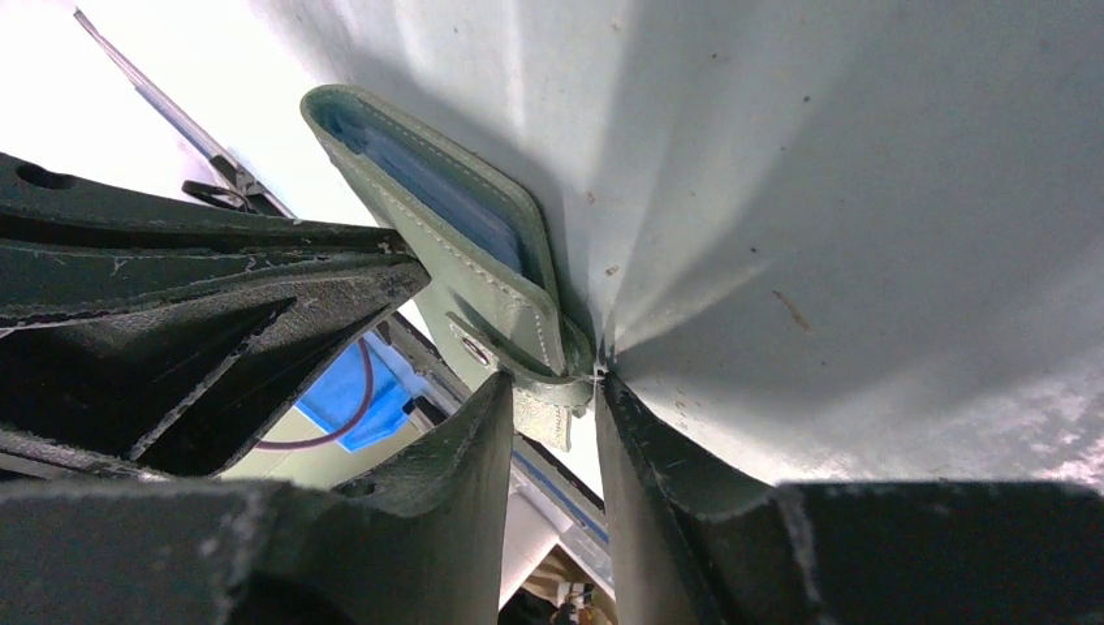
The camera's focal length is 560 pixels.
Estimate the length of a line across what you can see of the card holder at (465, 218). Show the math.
True size ≈ 9.3 cm
Edge pixels: (385, 101), (570, 420)
Size in pixels = sqrt((570 - 385)^2 + (420 - 101)^2) = 369 px
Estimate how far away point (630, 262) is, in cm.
9.8
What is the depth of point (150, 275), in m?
0.112
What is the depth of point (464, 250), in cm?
11.2
